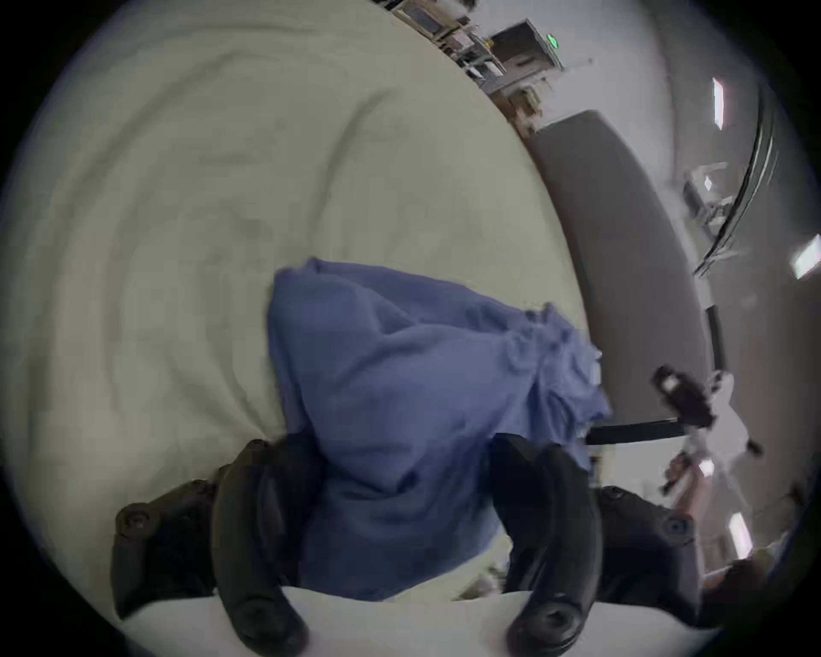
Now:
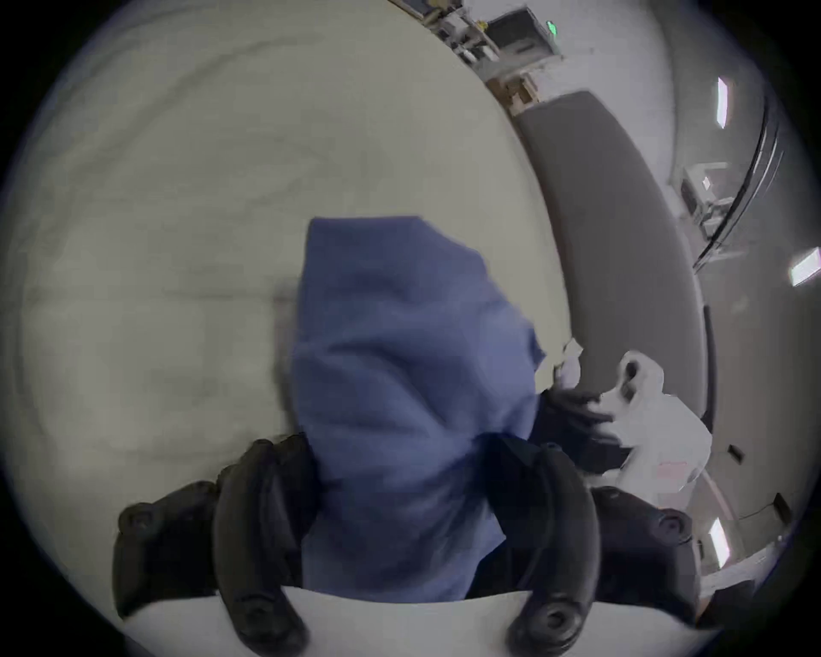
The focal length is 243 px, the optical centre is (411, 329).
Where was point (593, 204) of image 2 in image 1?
[603, 220]
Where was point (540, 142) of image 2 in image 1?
[551, 161]
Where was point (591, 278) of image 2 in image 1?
[604, 289]
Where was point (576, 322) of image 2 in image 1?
[593, 328]
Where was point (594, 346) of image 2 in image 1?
[608, 349]
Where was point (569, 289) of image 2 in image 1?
[585, 299]
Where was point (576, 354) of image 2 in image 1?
[595, 357]
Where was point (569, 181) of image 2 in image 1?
[580, 198]
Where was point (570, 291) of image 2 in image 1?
[585, 301]
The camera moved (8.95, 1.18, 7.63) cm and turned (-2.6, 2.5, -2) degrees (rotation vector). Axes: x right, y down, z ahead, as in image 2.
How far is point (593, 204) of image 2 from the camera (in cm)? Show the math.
Same point in image 1: (603, 220)
Lens distortion: too large to triangulate
Estimated depth ≈ 64.0 cm
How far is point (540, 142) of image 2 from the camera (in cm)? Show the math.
Same point in image 1: (551, 161)
Lens distortion: too large to triangulate
Estimated depth ≈ 77.2 cm
